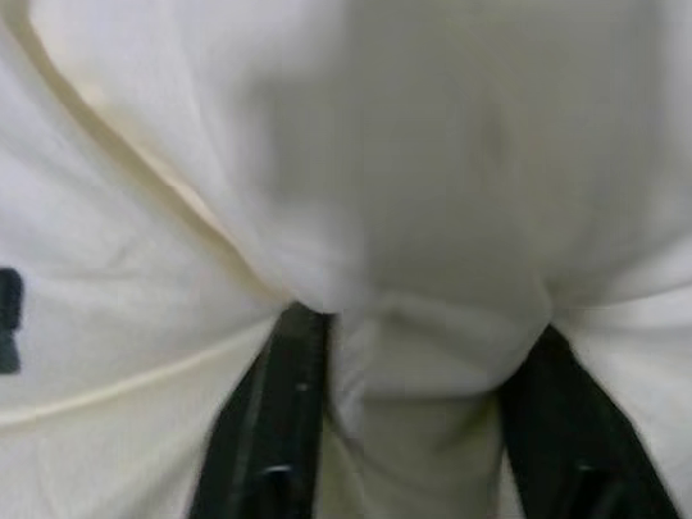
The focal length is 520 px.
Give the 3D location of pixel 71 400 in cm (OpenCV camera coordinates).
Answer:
(-5.3, 2.7, 10.3)

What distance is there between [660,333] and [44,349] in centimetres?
11.9

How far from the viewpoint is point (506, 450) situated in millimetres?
78

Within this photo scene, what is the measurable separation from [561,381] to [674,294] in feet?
0.134

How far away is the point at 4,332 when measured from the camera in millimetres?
93

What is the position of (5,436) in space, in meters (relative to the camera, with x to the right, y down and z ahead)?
(-0.063, 0.033, 0.100)

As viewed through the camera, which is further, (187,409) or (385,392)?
(187,409)

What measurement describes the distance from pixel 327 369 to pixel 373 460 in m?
0.018

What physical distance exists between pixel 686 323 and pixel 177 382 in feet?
0.334

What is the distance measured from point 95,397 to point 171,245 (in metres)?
0.038

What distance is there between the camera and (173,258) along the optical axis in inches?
3.66

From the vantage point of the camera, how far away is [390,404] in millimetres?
79

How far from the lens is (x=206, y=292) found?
9.6 cm

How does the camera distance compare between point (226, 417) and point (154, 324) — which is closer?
point (226, 417)

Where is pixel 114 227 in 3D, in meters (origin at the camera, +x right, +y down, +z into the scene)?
(-0.040, -0.006, 0.091)

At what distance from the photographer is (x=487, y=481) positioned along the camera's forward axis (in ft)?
0.272

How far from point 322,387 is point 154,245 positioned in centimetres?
4.2

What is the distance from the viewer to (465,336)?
0.249 ft

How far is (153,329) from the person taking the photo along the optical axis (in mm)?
102

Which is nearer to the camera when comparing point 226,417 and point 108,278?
point 226,417

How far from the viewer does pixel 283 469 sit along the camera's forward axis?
0.228 feet
